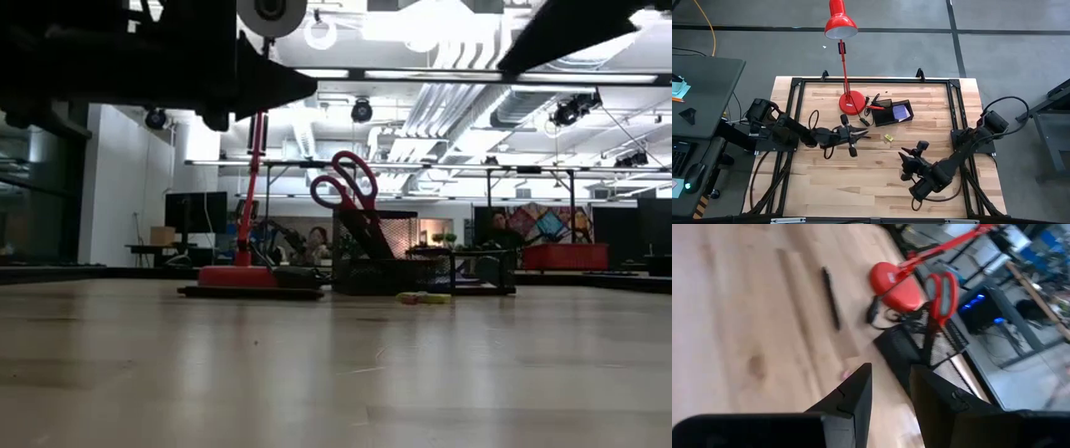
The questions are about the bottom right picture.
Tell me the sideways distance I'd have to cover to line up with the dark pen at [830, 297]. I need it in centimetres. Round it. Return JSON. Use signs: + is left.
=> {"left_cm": 9}
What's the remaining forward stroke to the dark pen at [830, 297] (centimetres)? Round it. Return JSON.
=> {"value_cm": 27}
